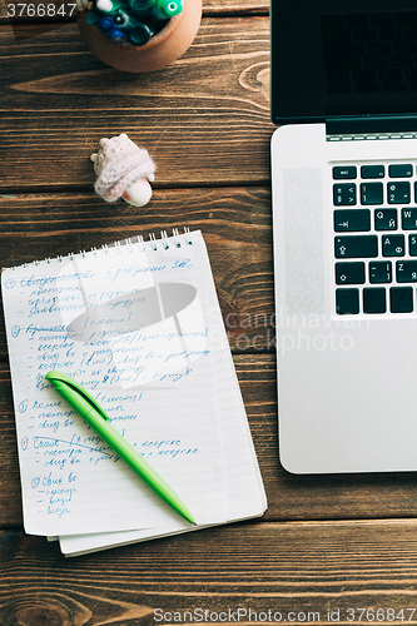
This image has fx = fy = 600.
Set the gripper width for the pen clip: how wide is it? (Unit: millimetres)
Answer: I'd estimate 5 millimeters.
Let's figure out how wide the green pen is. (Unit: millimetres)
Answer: Just about 11 millimeters.
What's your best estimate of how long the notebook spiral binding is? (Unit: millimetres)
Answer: About 131 millimeters.
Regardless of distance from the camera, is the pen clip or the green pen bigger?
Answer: The green pen, in real size.
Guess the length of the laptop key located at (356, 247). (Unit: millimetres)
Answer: It measures roughly 29 millimeters.
